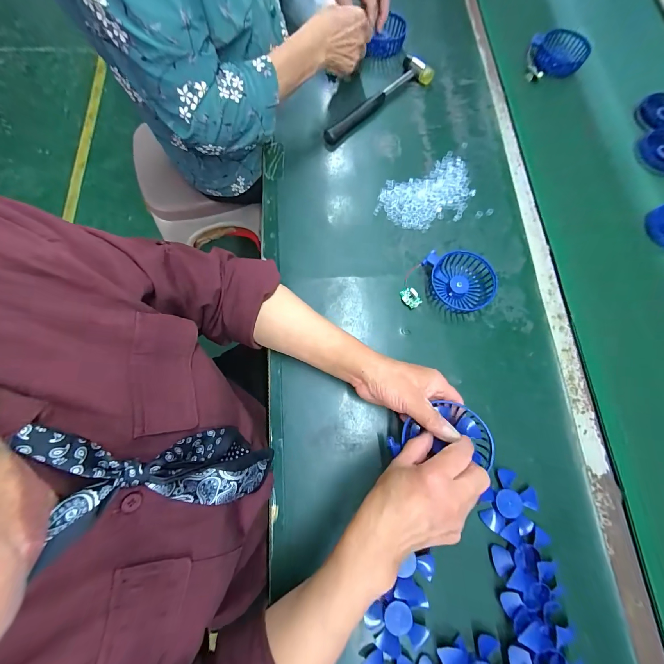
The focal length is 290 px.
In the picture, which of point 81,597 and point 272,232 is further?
point 272,232

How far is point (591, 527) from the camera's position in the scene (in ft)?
1.157

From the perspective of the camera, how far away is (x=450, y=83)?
0.550 metres

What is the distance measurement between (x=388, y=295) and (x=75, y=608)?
1.355 ft

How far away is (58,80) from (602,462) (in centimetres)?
255.2

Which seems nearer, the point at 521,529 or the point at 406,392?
the point at 406,392

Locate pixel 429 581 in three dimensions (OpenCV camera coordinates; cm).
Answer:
(11.2, 28.7, 33.6)

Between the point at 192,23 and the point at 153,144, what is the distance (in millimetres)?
410

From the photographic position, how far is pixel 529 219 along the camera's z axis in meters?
0.472

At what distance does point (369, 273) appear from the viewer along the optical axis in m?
0.450

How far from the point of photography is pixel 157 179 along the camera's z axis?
0.696 metres

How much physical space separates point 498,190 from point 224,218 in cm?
64.6

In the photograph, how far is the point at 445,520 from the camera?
9.88 inches

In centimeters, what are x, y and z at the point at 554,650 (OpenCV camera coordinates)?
(23.3, 33.3, 30.5)

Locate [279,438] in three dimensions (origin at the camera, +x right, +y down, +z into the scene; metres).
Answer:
(-0.069, 0.139, 0.382)

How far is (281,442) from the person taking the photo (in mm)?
380

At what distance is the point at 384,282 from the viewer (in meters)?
0.442

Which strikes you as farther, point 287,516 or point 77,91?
point 77,91

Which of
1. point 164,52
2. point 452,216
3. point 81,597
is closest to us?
point 81,597

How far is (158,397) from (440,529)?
0.265m

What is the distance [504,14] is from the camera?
0.603m

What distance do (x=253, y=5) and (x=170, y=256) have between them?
444 mm

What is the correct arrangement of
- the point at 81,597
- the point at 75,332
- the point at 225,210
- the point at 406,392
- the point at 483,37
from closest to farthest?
the point at 81,597 → the point at 75,332 → the point at 406,392 → the point at 483,37 → the point at 225,210
